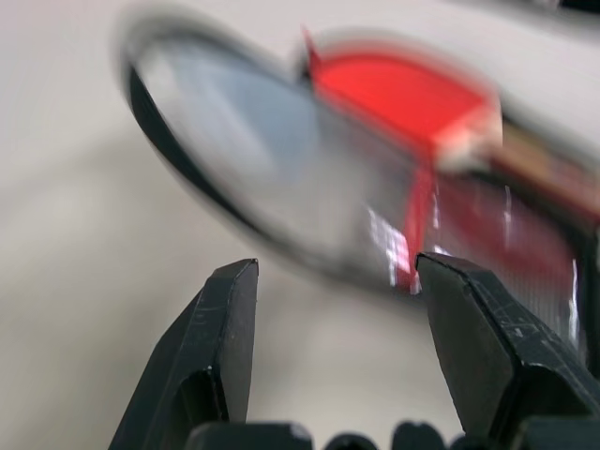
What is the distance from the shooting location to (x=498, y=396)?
0.063 meters

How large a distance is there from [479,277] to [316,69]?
20.5cm

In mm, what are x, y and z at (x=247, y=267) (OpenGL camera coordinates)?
(-13, -10, -91)

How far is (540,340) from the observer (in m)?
0.062

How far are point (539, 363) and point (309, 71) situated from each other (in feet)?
0.750

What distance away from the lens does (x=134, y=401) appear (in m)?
0.057

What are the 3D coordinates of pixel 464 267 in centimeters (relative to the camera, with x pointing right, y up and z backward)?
(3.6, -0.9, -8.2)

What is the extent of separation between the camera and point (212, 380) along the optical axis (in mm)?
61

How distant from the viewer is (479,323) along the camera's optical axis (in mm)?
69

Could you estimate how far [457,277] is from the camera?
0.080m

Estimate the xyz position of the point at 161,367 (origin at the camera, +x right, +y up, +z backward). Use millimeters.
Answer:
(-23, -24, -61)

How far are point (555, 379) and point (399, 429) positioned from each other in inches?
1.05

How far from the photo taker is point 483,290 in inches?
2.88

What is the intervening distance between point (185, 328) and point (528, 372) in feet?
0.192

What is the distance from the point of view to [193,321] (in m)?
0.069

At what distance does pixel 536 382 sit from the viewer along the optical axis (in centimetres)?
5.9

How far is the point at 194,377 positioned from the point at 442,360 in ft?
0.188
